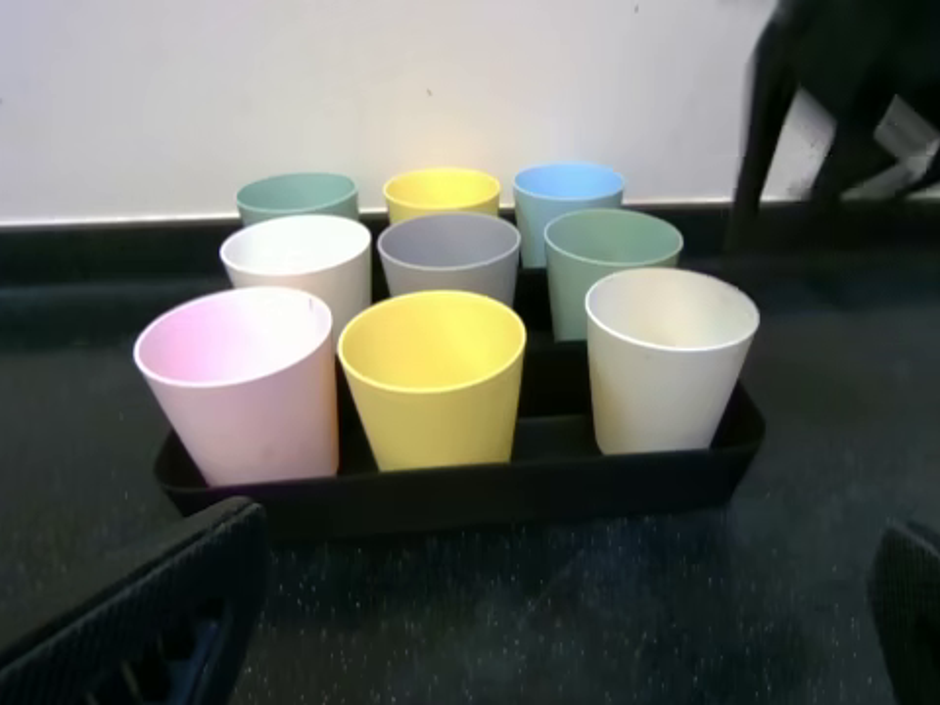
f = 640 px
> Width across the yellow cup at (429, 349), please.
0.068 m
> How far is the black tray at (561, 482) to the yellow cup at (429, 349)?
0.088 m
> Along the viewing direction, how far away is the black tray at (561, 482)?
0.280 m
